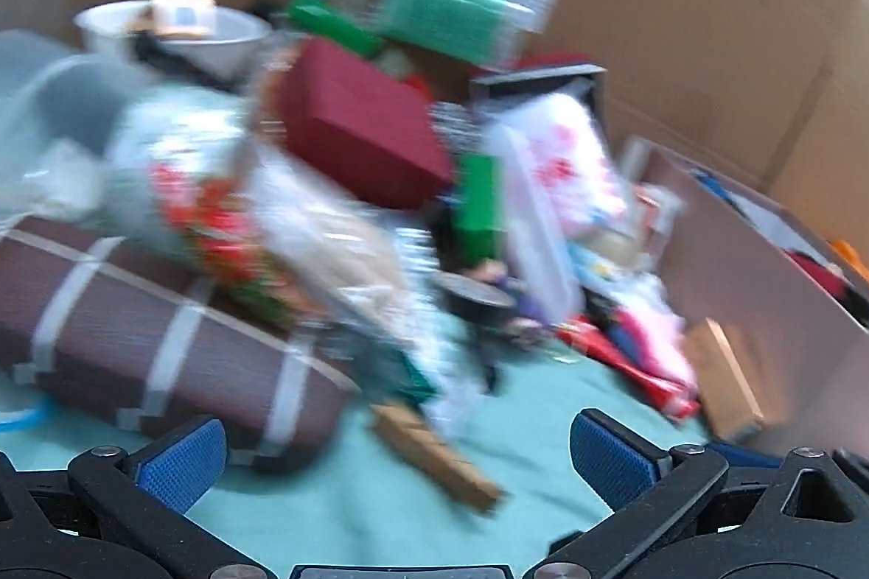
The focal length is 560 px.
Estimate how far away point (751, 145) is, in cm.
51.0
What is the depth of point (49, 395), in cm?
15.7
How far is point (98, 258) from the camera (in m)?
0.174
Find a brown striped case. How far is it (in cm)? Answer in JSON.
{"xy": [135, 332], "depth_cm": 16.3}
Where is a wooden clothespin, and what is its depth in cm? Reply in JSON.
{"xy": [434, 454], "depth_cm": 20.0}
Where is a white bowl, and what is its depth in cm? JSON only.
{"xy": [234, 46], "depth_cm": 28.2}
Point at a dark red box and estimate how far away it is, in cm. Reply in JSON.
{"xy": [360, 133], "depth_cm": 23.5}
